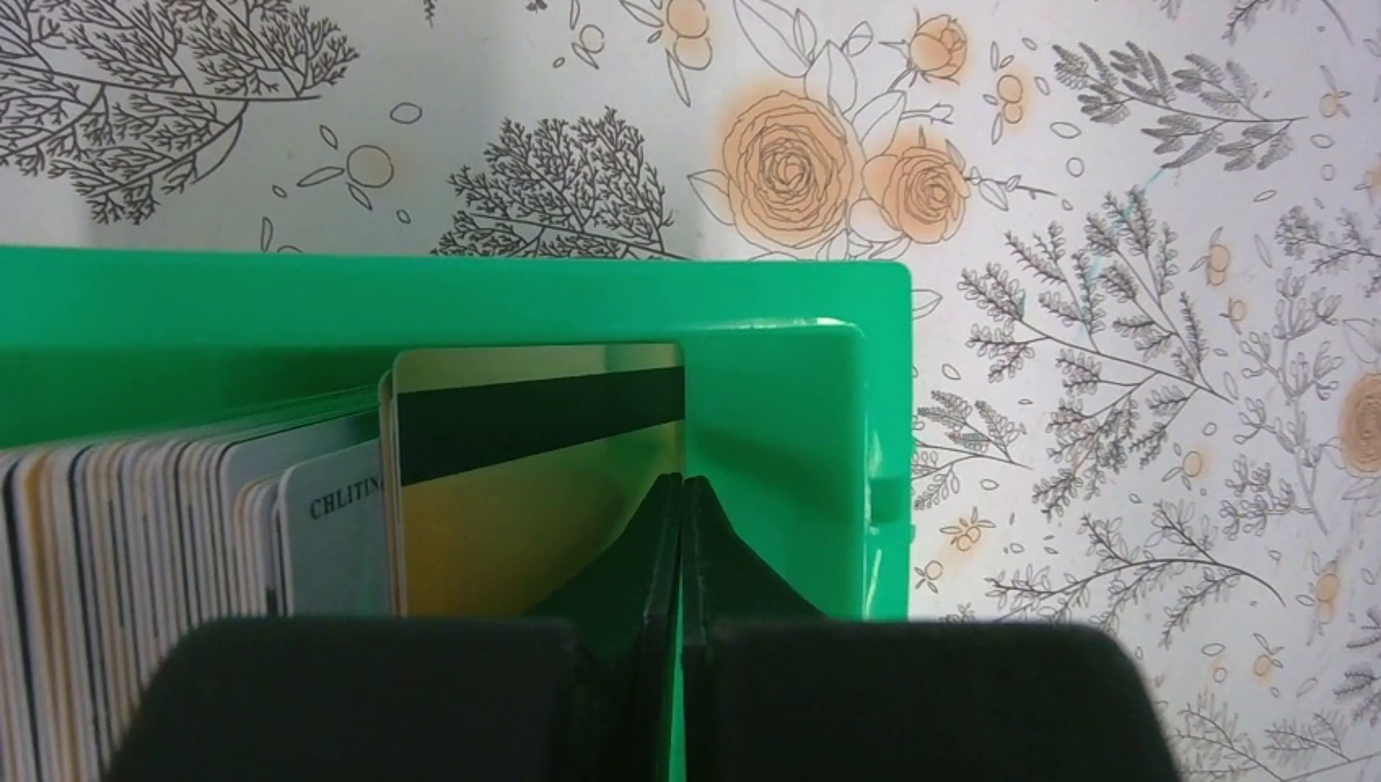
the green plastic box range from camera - 117 millimetres
